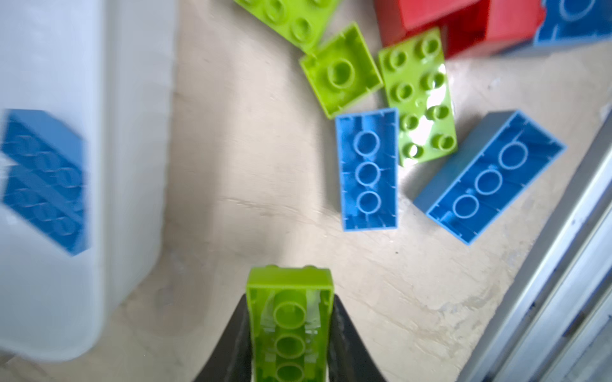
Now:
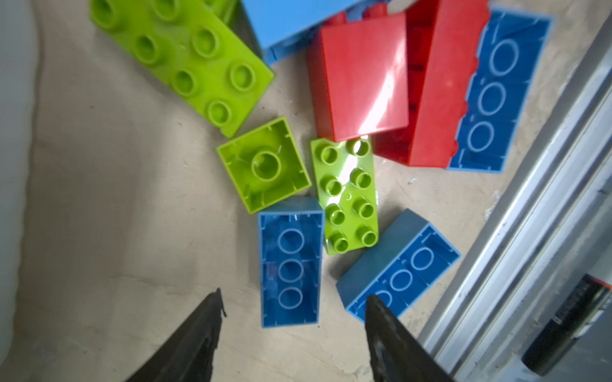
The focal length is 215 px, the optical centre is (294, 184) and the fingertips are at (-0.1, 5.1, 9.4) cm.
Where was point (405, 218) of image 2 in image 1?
[487, 121]
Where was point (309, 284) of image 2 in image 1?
[386, 187]
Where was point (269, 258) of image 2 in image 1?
[346, 161]
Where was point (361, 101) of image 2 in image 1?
out of view
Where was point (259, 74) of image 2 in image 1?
out of view
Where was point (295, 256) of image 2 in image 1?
[370, 158]
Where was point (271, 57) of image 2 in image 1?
out of view
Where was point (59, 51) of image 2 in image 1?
[188, 22]
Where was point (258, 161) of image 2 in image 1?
[334, 69]
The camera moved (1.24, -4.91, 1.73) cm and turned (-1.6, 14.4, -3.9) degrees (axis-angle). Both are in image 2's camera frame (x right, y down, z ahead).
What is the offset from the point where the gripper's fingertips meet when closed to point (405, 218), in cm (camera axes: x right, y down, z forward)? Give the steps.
Same point in image 1: (487, 121)
Lens distortion: small
Corrected for the turn = (487, 121) rotated by (1.6, -14.4, 3.9) degrees = (410, 135)
Disparity in y = 135 - 218 = -83 px
Pixels from centre = 135 - 184 = -49 px
Depth = (focal length · move down - pixels from centre · move ahead) / disparity = (215 · (-4.91) - (-49) · 1.73) / (-83) = (-1055.65 - (-84.77)) / (-83) = -970.88 / (-83) = 11.7 cm
Right of the camera ≈ 6.1 cm
Down from the camera ≈ 1.7 cm
From the fingertips = (right, down, depth) - fingertips = (6.1, 1.7, 11.7) - (-0.1, 5.1, 9.4) = (6.2, -3.4, 2.3) cm
Is that point where the fingertips would close? no
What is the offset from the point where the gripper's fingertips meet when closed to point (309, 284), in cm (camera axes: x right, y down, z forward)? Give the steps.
Same point in image 1: (386, 187)
Lens distortion: small
Corrected for the turn = (386, 187) rotated by (1.6, -14.4, 3.9) degrees = (327, 185)
Disparity in y = 185 - 284 = -99 px
Pixels from centre = 185 - 184 = 1 px
Depth = (focal length · move down - pixels from centre · move ahead) / disparity = (215 · (-4.91) - 1 · 1.73) / (-99) = (-1055.65 - 1.73) / (-99) = -1057.38 / (-99) = 10.7 cm
Right of the camera ≈ 0.8 cm
Down from the camera ≈ 4.7 cm
From the fingertips = (right, down, depth) - fingertips = (0.8, 4.7, 10.7) - (-0.1, 5.1, 9.4) = (0.9, -0.4, 1.3) cm
Is that point where the fingertips would close? maybe
